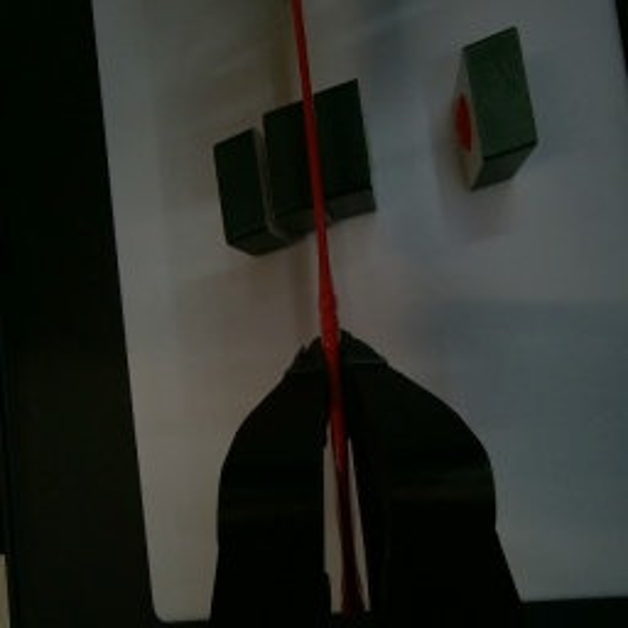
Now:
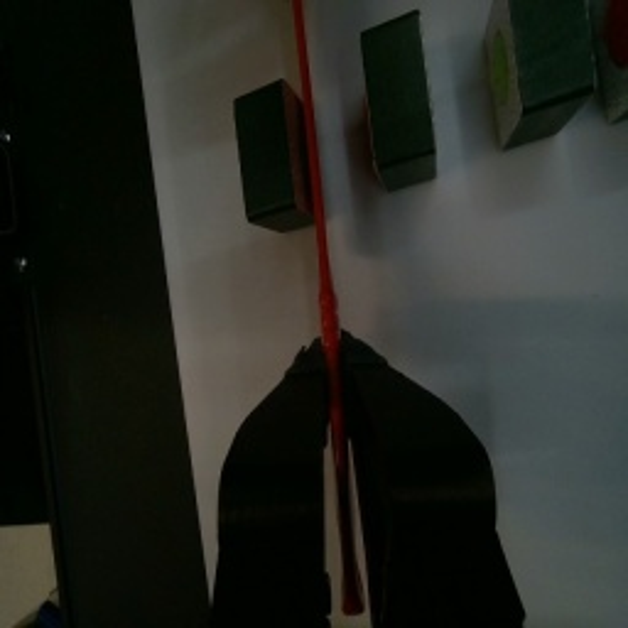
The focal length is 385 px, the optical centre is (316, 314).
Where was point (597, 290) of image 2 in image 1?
[449, 324]
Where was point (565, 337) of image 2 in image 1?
[428, 361]
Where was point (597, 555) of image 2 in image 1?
hidden
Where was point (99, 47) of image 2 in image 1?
[61, 128]
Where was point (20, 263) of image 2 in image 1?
out of view
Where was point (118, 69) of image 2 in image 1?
[78, 146]
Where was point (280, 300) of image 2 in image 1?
[210, 338]
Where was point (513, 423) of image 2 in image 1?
hidden
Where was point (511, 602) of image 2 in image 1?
on the gripper
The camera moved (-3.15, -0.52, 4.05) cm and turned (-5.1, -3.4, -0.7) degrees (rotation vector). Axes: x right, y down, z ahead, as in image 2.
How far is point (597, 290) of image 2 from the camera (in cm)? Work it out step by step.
Same point in image 1: (449, 324)
Lens distortion: small
Without the rotation = (449, 324) rotated by (5.1, 3.4, 0.7) degrees = (475, 291)
Shift in x = 475 − 597 = -122 px
Pixels from centre = 475 − 316 = 159 px
Depth = (focal length × move right − pixels from centre × move ahead) / shift = (385 × (-3.15) − 159 × 4.05) / (-122) = (-1212.75 − 643.95) / (-122) = -1856.7 / (-122) = 15.2 cm
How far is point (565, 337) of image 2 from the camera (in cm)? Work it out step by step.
Same point in image 1: (428, 361)
Lens distortion: small, but non-square pixels can throw off triangulation
Estimated depth ≈ 15.3 cm
